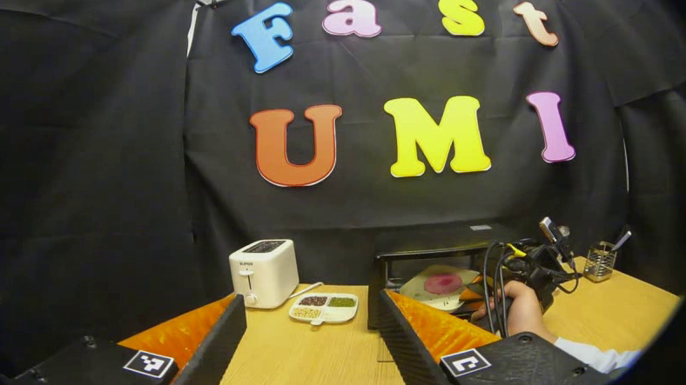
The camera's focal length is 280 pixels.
The point at <341, 119> — depth? Use a full sentence. Along the camera's viewing axis, the point at <341, 119> is 89.9cm out.
The point at <538, 91> — depth? Use a full sentence. Along the camera's viewing axis, the point at <538, 91> is 81.2cm out.
The point at <465, 80> — depth? Use a full sentence. Along the camera's viewing axis, the point at <465, 80> is 87.8cm out.
The point at <390, 253> — depth? Use a full sentence. Along the camera's viewing axis, the point at <390, 253> is 48.8cm out.
The point at <361, 164> — depth? Use a full sentence. Along the camera's viewing axis, the point at <361, 164> is 88.5cm out.
